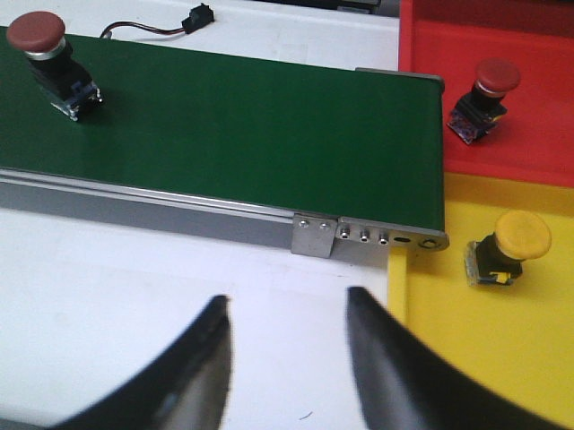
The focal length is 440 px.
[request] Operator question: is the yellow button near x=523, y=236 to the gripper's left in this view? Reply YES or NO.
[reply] NO
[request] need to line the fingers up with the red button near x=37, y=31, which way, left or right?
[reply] Left for the red button near x=37, y=31.
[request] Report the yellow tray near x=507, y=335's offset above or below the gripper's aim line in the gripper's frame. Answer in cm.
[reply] The up/down move of the end effector in its own frame that lines it up with the yellow tray near x=507, y=335 is 14.4 centimeters down.
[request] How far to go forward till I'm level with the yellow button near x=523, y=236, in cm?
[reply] That'd be 17.9 centimeters.
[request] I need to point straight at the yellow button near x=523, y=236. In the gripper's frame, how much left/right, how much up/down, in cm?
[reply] The gripper should go 16.4 centimeters to the right and 5.7 centimeters down.
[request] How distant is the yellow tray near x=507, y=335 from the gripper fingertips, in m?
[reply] I estimate 0.290 meters.
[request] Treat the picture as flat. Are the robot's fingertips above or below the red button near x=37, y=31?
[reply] The robot's fingertips appear below the red button near x=37, y=31 in the picture.
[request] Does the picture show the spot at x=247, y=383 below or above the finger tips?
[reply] In the picture, the spot at x=247, y=383 is below the finger tips.
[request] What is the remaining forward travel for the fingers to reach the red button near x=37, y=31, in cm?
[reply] Around 23.2 centimeters to go.
